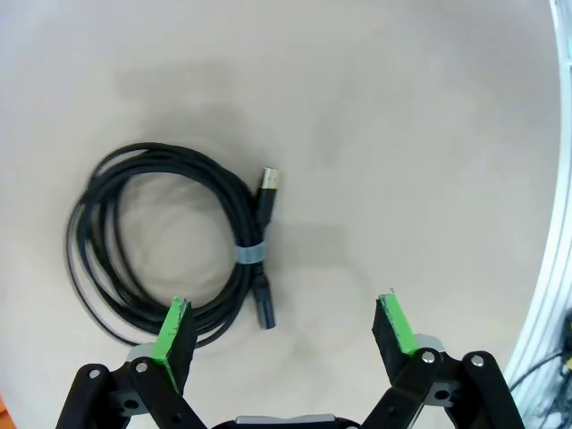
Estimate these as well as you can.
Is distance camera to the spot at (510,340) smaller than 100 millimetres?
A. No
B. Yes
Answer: A. No
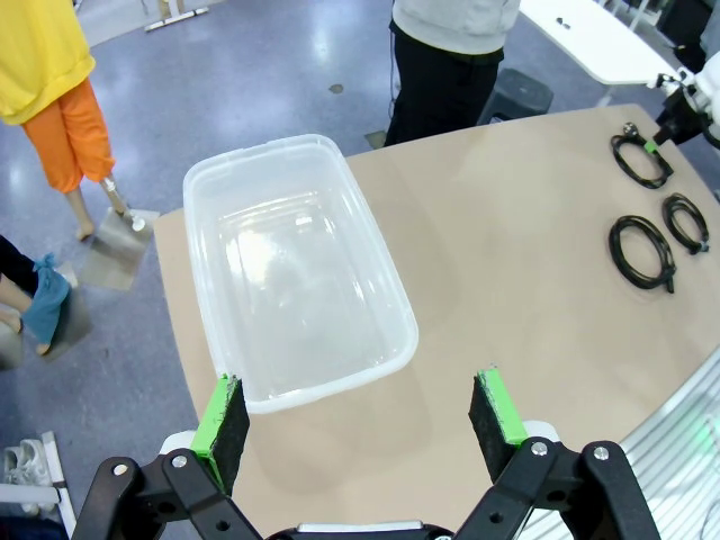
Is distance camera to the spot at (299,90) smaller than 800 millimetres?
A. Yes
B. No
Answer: B. No
